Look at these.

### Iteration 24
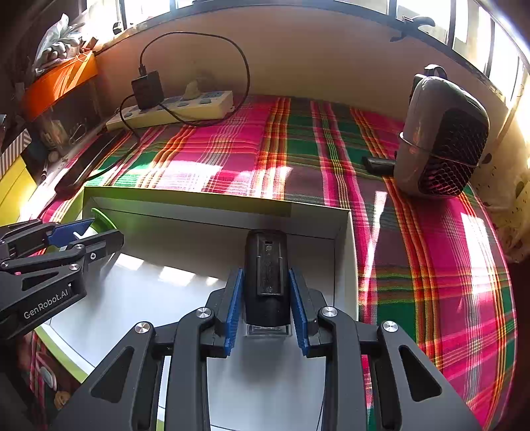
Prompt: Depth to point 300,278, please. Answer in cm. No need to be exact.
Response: 10cm

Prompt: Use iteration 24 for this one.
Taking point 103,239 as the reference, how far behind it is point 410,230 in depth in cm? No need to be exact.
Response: 4cm


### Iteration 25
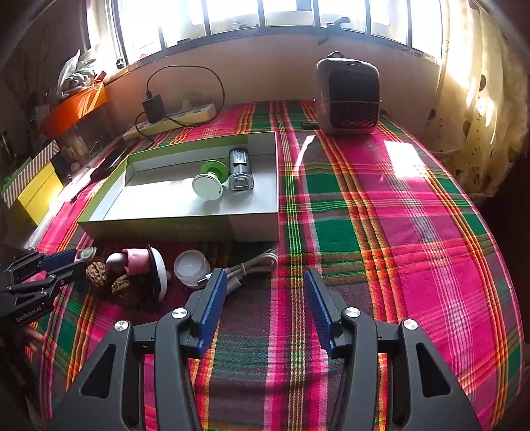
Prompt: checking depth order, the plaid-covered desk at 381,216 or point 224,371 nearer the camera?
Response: Point 224,371

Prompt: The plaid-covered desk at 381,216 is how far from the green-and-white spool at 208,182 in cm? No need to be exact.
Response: 18cm

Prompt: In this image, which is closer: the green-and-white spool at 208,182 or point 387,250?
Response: Point 387,250


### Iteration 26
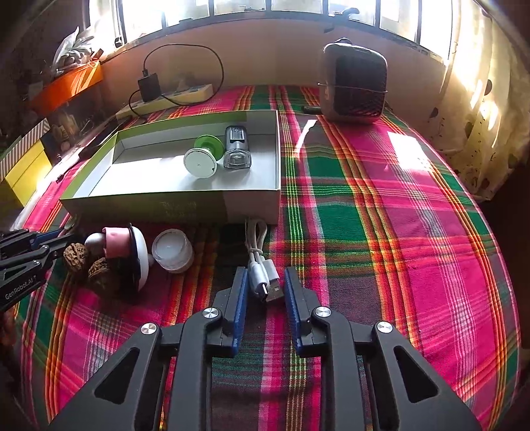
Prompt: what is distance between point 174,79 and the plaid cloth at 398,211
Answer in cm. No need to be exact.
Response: 60cm

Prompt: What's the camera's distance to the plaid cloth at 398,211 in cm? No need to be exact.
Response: 16cm

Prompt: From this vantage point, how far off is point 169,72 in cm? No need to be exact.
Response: 41cm

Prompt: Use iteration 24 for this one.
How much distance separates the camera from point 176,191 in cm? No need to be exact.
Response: 13cm


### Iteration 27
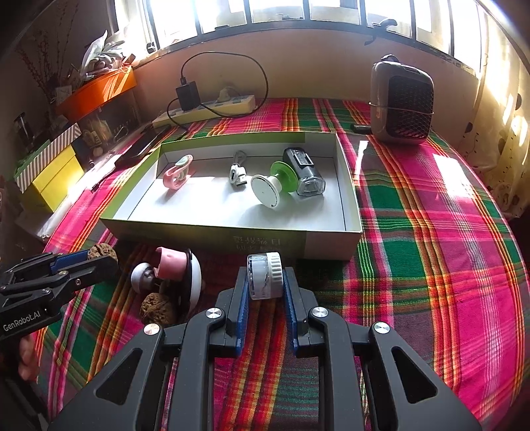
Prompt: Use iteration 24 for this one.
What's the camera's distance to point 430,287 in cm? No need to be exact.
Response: 12cm

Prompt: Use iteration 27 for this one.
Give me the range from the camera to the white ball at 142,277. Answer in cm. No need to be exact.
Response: 13cm

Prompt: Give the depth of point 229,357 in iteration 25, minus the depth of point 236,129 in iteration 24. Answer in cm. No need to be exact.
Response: -14cm

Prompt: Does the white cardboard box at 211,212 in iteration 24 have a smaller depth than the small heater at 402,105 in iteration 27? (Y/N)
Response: Y

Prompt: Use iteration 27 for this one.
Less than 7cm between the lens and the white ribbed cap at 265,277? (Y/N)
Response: N

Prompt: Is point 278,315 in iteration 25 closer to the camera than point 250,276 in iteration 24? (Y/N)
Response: N

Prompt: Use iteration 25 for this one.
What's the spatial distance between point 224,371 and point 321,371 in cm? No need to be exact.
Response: 6cm

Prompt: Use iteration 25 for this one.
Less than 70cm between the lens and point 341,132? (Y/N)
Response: Y

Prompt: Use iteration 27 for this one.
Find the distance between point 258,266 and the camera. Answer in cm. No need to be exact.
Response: 11cm

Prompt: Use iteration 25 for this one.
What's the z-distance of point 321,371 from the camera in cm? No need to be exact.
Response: 10cm

